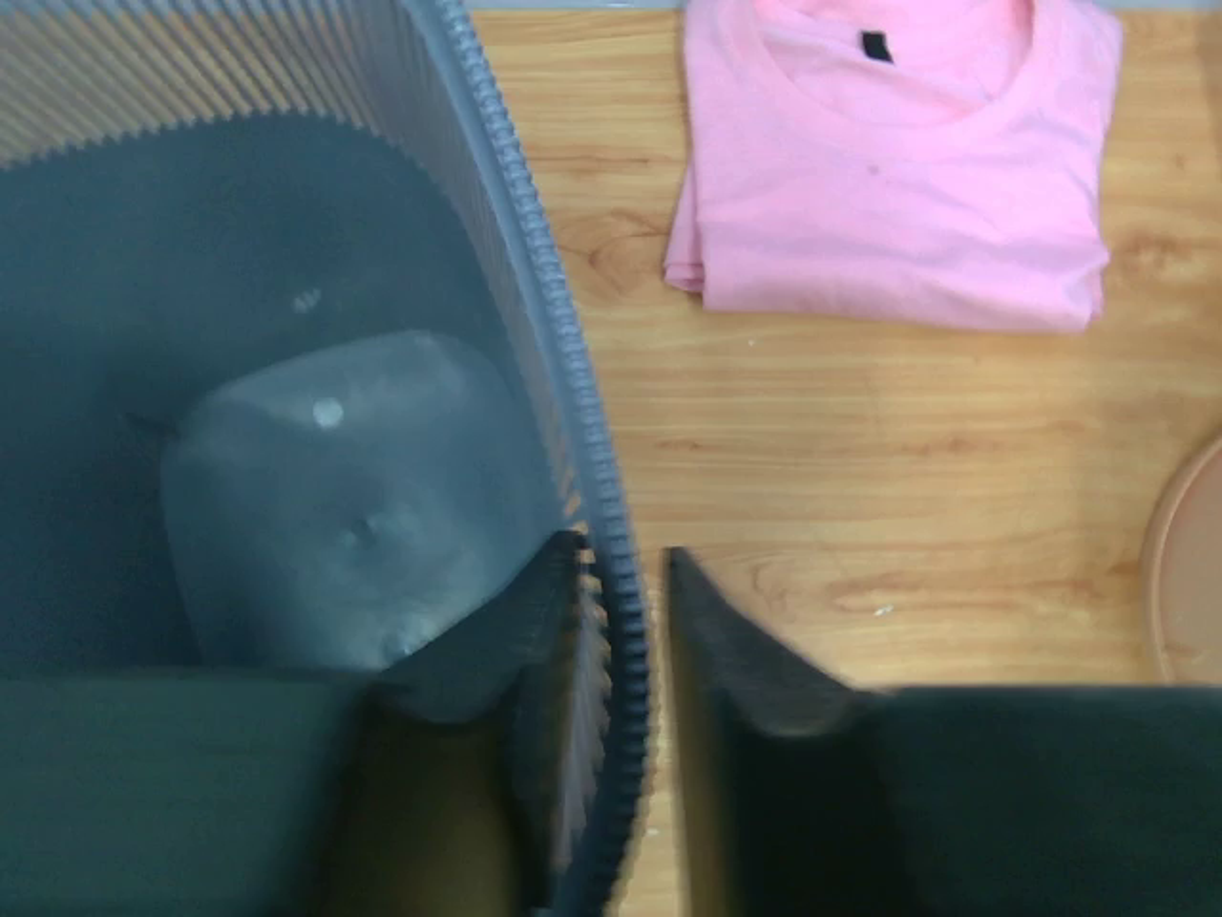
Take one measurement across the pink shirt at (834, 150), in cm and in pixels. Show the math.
Real size ≈ 22.3 cm
Opposite edges: (691, 140), (1099, 169)
Size in the image = √((1099 − 691)² + (169 − 140)²) = 409 px
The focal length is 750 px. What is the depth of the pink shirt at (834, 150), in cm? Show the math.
Depth = focal length × real size ÷ size in the image = 750 × 22.3 ÷ 409 = 40.9 cm
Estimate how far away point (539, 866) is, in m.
0.073
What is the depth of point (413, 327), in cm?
24.8
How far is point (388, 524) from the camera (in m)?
0.258
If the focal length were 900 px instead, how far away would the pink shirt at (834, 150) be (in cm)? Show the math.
Depth = focal length × real size ÷ size in the image = 900 × 22.3 ÷ 409 = 49.1 cm
